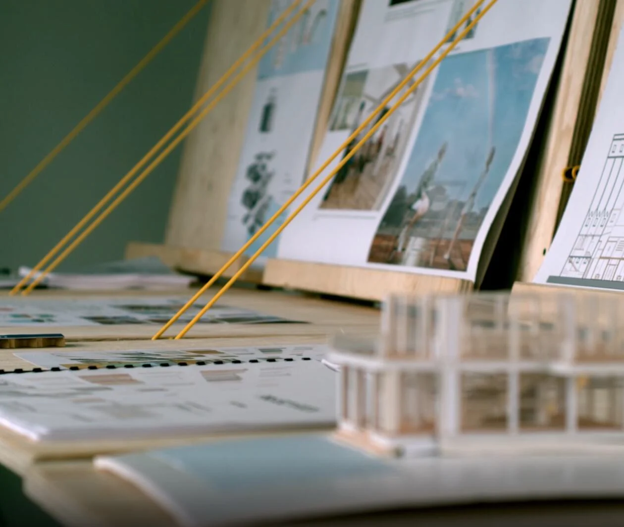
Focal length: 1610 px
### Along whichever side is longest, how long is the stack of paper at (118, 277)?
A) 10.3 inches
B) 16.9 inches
A) 10.3 inches

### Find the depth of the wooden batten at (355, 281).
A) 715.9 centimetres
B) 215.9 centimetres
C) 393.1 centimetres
B) 215.9 centimetres

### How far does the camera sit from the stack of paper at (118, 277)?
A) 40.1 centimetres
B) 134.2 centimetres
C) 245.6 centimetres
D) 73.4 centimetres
C) 245.6 centimetres

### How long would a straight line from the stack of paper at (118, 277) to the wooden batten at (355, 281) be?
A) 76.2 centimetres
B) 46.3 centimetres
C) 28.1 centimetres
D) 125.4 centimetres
B) 46.3 centimetres

